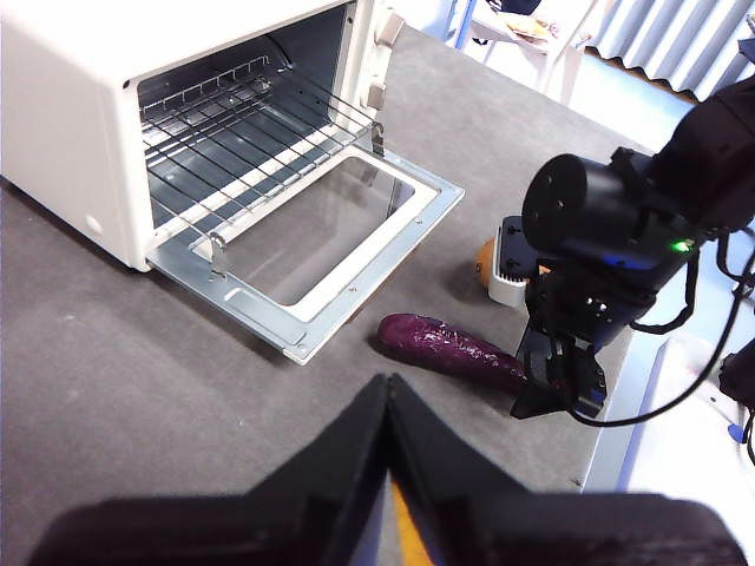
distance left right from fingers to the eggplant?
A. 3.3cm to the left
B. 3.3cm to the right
B
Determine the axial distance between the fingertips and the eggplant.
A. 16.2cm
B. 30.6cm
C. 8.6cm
B
